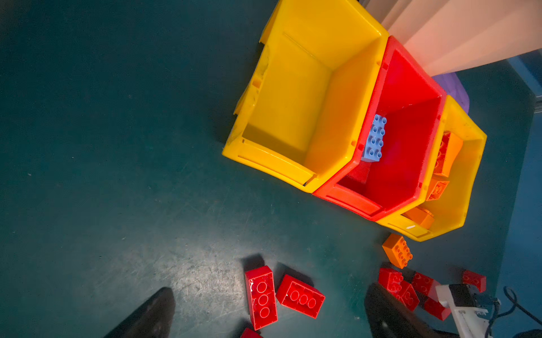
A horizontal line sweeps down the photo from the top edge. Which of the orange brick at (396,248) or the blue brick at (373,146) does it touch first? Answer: the blue brick
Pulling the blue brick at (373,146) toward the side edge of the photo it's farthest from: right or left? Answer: left
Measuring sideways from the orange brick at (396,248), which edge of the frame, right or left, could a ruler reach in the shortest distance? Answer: right
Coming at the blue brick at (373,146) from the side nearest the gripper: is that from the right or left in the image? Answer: left
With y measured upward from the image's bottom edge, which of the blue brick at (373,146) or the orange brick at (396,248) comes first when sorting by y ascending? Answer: the orange brick
